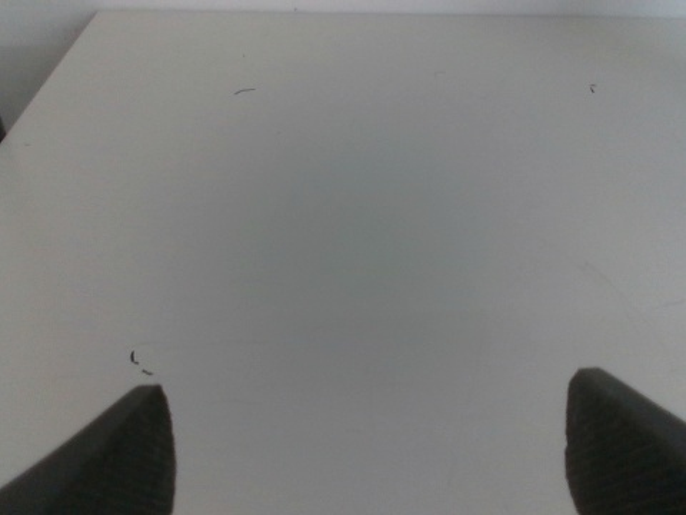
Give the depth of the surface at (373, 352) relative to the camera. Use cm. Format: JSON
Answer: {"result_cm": 27.7}
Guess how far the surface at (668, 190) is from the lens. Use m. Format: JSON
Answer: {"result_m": 0.370}
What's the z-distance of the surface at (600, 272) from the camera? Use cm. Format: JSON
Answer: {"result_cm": 31.6}
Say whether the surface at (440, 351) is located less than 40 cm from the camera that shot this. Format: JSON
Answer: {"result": true}
